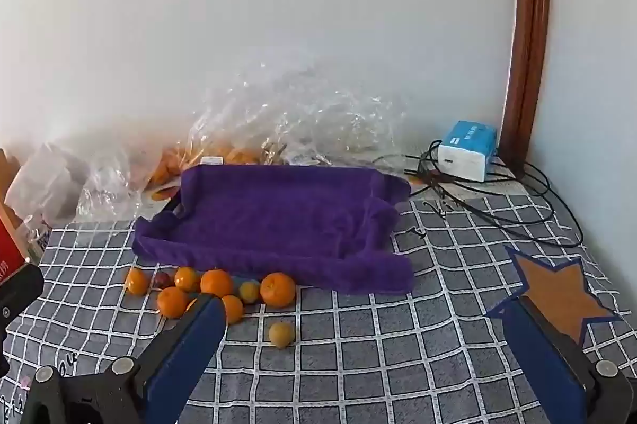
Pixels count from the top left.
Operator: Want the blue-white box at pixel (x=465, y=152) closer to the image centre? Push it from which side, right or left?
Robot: right
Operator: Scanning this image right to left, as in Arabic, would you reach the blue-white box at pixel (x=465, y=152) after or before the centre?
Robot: before
